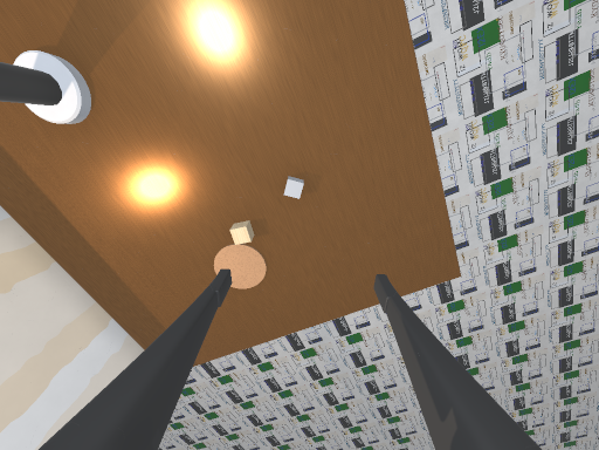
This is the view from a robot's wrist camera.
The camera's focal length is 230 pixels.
(1) Measure how far pixel <447, 311> and the block at <294, 186> are from each other.
(1) 1.595 m
(2) 10.475 m
(3) 2.987 m
(4) 5.594 m
Solution: 1
(2) Tell me the distance from the viewpoint to pixel <447, 311>.
(1) 0.774 m
(2) 1.474 m
(3) 2.805 m
Solution: 2
(3) More than 0.72 m between the camera and the block at <294, 186>?
(1) No
(2) Yes
Solution: 1
